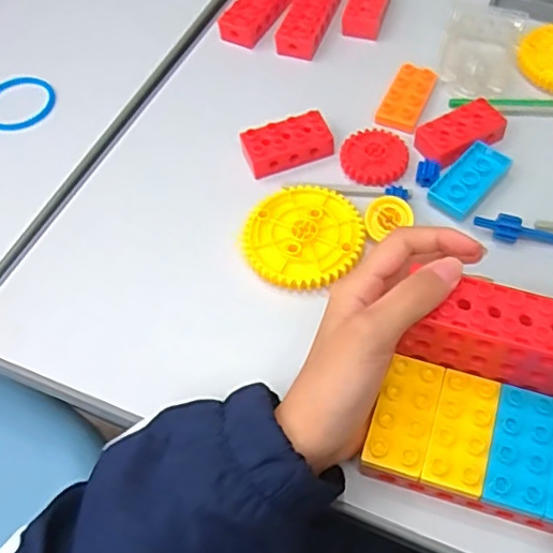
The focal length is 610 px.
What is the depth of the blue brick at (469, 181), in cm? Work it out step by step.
Opposite edges: (496, 150), (439, 211)
True span ~ 6.0 cm
Span in the image = sqrt((496 - 439)**2 + (211 - 150)**2) = 83 px
Depth = focal length * true span / span in the image = 610 * 6.0 / 83 = 44.1 cm
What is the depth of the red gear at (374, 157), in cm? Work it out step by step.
Opposite edges: (339, 157), (409, 157)
True span ~ 5.1 cm
Span in the image = 409 - 339 = 70 px
Depth = focal length * true span / span in the image = 610 * 5.1 / 70 = 44.4 cm
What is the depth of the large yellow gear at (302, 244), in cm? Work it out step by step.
Opposite edges: (239, 237), (366, 237)
True span ~ 8.5 cm
Span in the image = 366 - 239 = 127 px
Depth = focal length * true span / span in the image = 610 * 8.5 / 127 = 40.8 cm
